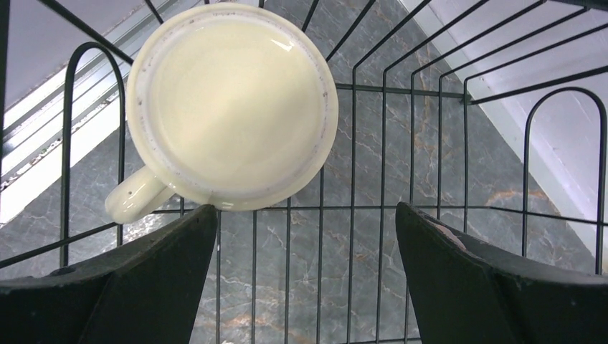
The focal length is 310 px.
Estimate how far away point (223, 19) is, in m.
0.139
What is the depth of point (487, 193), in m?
0.307
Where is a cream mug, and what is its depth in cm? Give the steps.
Pixel: (233, 94)
Opposite edges: (127, 117), (336, 95)
Apparent size = sqrt((336 - 127)**2 + (117 - 95)**2) = 210 px
Actual size ~ 9.5 cm
Distance = focal length * actual size / apparent size = 310 * 9.5 / 210 = 14.0 cm
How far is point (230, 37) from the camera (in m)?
0.140
